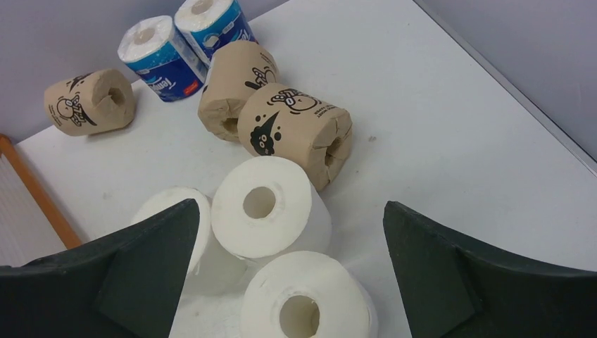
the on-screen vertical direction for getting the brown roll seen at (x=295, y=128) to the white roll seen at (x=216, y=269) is down
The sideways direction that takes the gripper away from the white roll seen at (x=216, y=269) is right.
